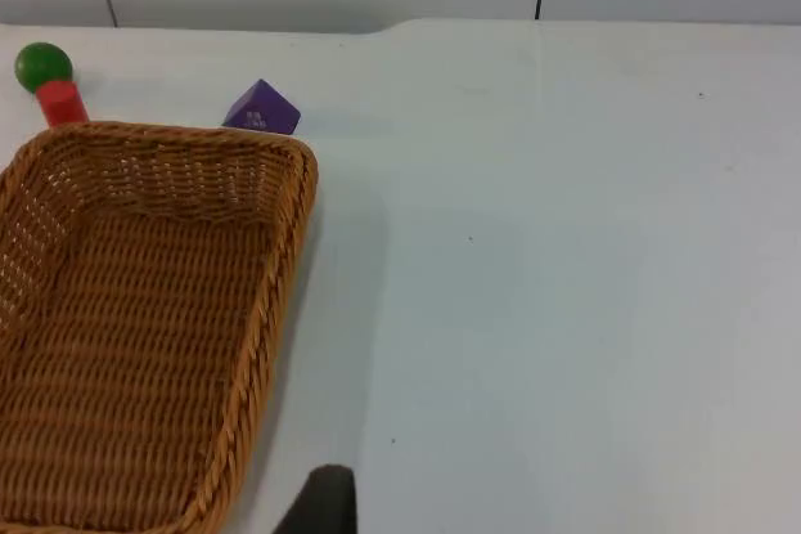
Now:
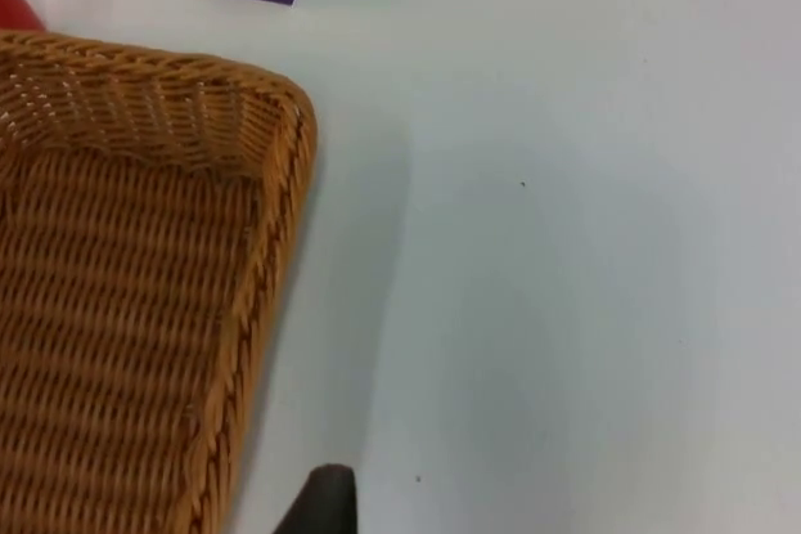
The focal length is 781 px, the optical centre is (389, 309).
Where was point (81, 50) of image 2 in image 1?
[139, 131]
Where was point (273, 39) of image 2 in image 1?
hidden
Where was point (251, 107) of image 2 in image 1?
[267, 161]
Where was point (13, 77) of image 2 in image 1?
[84, 156]
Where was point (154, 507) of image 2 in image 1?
[197, 444]
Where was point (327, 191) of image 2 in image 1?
[323, 230]
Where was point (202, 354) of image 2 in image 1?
[231, 338]
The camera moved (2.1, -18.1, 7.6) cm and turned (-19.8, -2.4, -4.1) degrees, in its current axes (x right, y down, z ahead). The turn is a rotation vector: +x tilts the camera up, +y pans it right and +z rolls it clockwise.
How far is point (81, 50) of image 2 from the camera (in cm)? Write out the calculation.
Same point in image 1: (139, 131)
Lens distortion: small
With the camera's turn undone = (139, 131) rotated by (19.8, 2.4, 4.1) degrees = (164, -207)
Disparity in y = -207 − 50 = -257 px
Pixels from centre = -207 − 309 = -516 px
Depth = (focal length × move down − pixels from centre × move ahead) ÷ disparity = (781 × (-18.1) − (-516) × 7.6) ÷ (-257) = (-14136.1 − (-3921.6)) ÷ (-257) = -10214.5 ÷ (-257) = 39.7 cm
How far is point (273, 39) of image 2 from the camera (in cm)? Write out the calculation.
Same point in image 1: hidden, so can't triangulate
Estimated depth ≈ 47.2 cm
